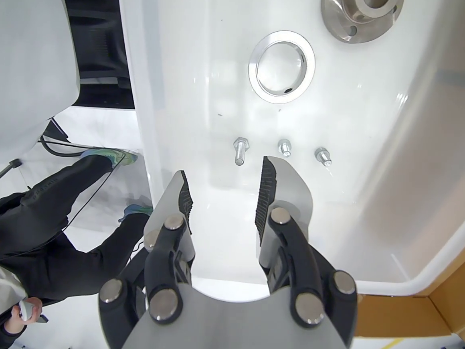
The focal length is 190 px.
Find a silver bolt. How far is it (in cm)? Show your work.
Pixel: (240, 144)
Opposite edges: (240, 137), (242, 164)
Apparent size = sqrt((242 - 240)**2 + (164 - 137)**2) = 27 px
Physical size ~ 2.7 cm
Distance from the camera = focal length * physical size / apparent size = 190 * 2.7 / 27 = 19.0 cm
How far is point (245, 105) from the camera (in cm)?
17.1
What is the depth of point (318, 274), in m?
0.067
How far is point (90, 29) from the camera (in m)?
0.482
